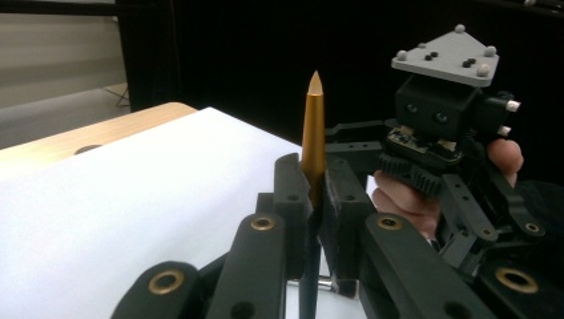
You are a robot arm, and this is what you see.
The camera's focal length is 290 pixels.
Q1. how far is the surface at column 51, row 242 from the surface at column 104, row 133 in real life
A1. approx. 26 centimeters

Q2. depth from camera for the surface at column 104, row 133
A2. approx. 50 centimeters

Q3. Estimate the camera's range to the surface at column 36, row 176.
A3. approx. 36 centimeters

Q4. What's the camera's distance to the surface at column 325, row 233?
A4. approx. 9 centimeters

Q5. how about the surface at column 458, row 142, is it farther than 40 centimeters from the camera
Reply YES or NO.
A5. NO

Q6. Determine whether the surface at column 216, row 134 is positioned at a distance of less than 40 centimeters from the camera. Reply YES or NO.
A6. NO

